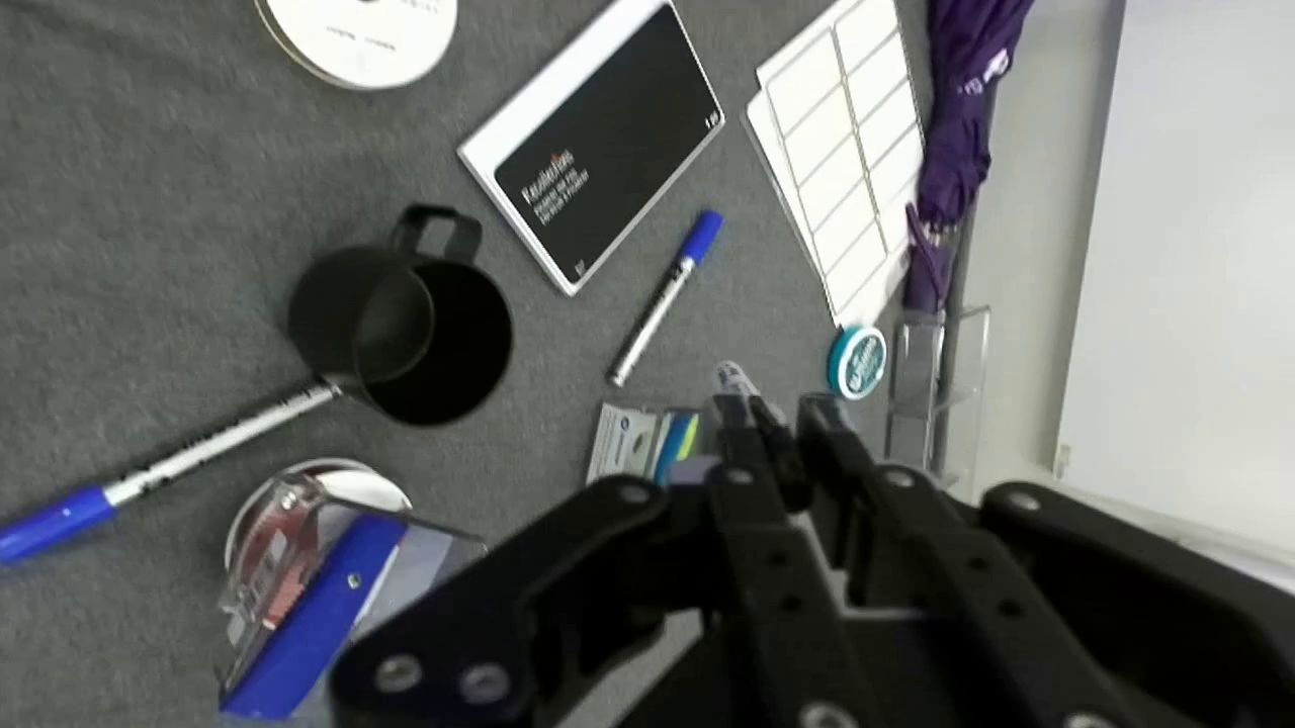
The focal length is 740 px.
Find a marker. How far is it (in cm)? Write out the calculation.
Pixel: (699, 241)
Edges: (613, 385), (715, 212)
Span in the image = √((715 - 613)² + (385 - 212)²) = 201 px
True span ≈ 15.9 cm
Depth = focal length × true span / span in the image = 740 × 15.9 / 201 = 58.5 cm
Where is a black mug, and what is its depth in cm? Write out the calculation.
Pixel: (398, 311)
Edges: (365, 247), (465, 414)
Span in the image = √((465 - 365)² + (414 - 247)²) = 195 px
True span ≈ 10.0 cm
Depth = focal length × true span / span in the image = 740 × 10.0 / 195 = 37.9 cm
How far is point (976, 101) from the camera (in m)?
0.778
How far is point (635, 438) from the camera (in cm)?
52.1
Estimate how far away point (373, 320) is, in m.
0.408
